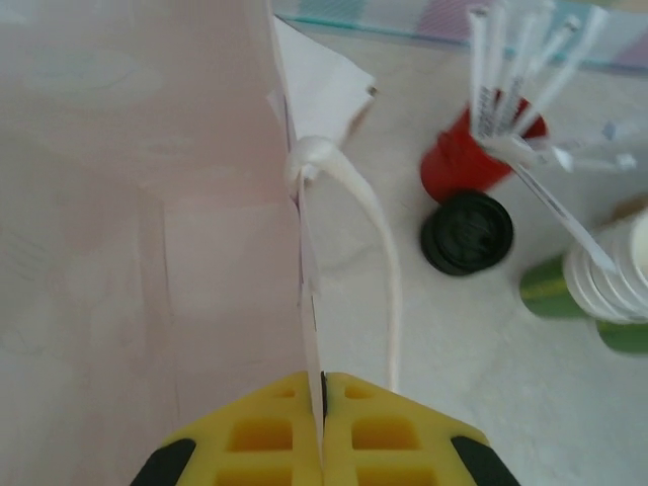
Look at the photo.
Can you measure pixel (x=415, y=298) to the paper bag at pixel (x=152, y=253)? Roughly 28.7cm
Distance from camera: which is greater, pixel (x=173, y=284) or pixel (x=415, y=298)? Pixel (x=415, y=298)
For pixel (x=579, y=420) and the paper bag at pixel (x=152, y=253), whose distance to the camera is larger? Pixel (x=579, y=420)
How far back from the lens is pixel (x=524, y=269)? Roughly 50.1cm
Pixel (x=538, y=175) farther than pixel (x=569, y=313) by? Roughly 13.6cm
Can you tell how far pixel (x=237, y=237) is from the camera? Roughly 39.4cm
